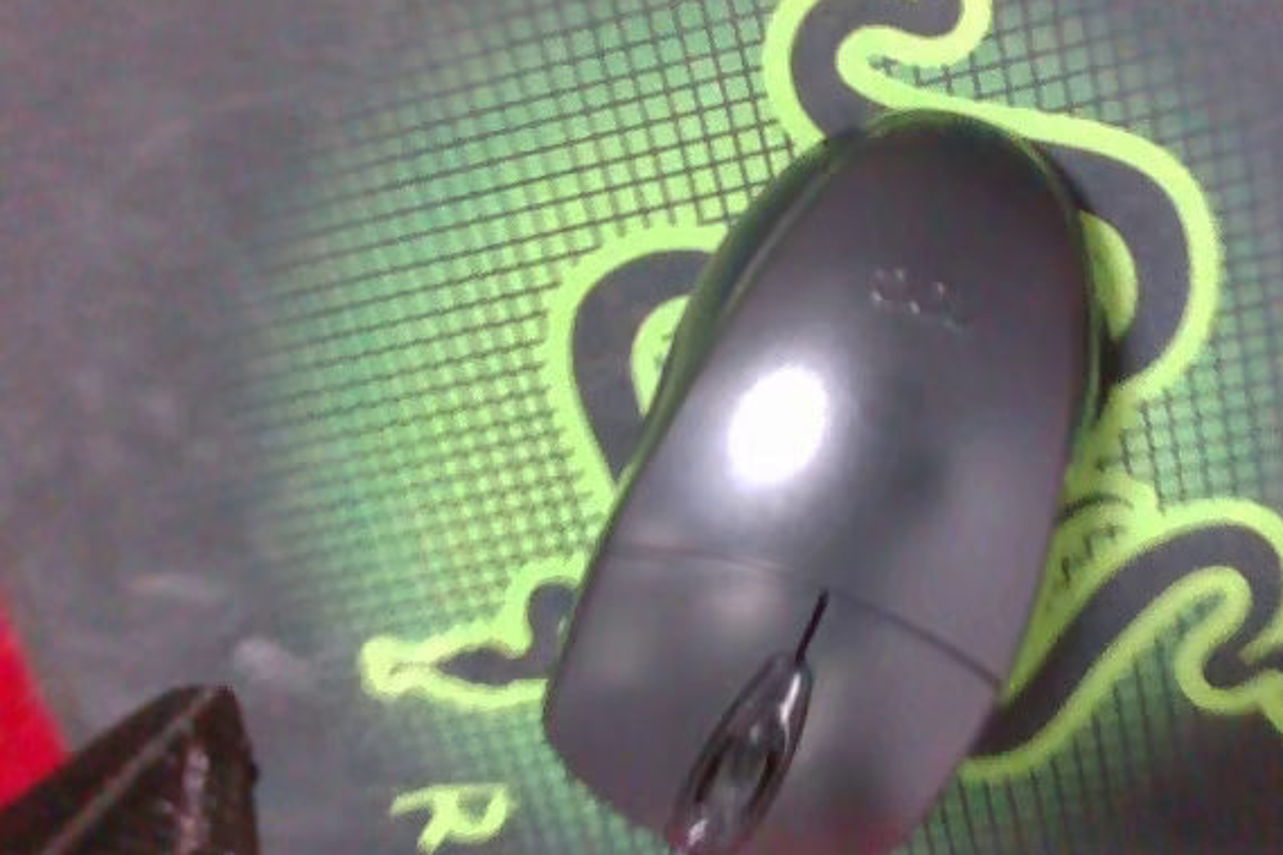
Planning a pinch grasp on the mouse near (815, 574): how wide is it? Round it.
5 cm
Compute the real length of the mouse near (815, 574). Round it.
I'd guess 11 cm.
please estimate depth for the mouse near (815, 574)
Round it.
I'd say 17 cm.
